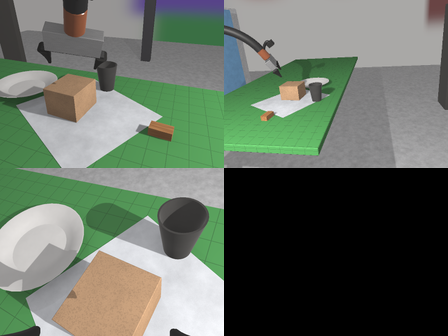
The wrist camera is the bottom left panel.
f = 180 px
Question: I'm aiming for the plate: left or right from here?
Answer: left

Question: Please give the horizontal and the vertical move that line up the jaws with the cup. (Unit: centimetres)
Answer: right 11.9 and up 11.4

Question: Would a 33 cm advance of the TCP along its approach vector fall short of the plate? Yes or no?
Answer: no

